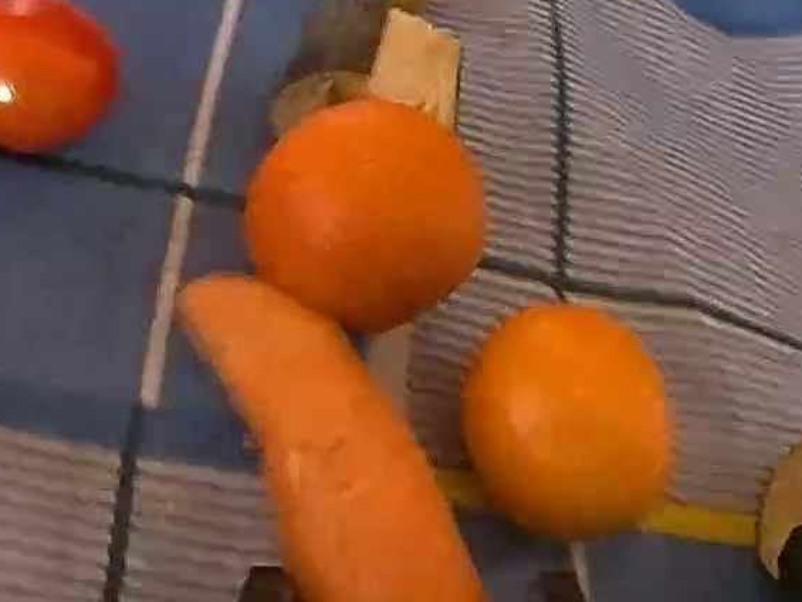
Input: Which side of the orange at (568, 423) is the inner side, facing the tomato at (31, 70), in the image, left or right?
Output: left
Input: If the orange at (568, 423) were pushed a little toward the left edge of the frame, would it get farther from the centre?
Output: no
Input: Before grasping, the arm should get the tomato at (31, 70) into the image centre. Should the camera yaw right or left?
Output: left
